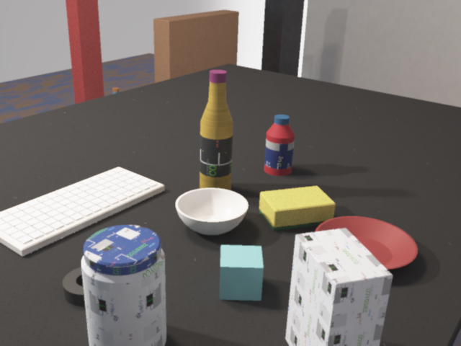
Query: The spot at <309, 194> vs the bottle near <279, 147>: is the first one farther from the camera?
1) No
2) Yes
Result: 1
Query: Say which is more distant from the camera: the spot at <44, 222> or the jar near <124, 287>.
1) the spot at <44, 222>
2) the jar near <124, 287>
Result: 1
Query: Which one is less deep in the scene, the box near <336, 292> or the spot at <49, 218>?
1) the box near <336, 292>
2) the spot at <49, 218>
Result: 1
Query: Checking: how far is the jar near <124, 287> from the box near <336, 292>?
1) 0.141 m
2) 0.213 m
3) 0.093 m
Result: 2
